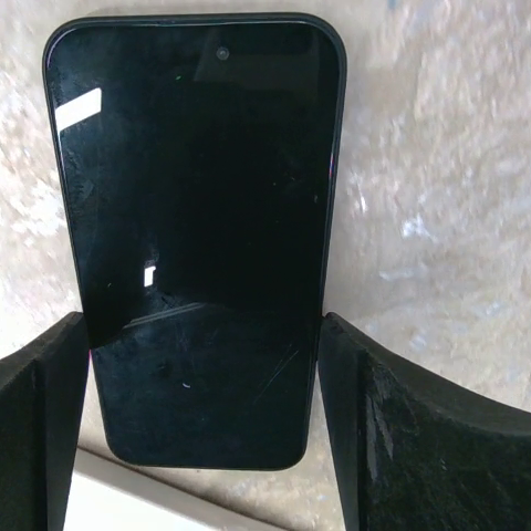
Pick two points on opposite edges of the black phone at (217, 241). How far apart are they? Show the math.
True size ≈ 7.1 cm
Endpoints: (71, 241), (328, 241)
Size in the image = 328 − 71 = 257 px
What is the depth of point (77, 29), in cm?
11.2
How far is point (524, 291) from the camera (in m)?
0.149
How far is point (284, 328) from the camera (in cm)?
14.2
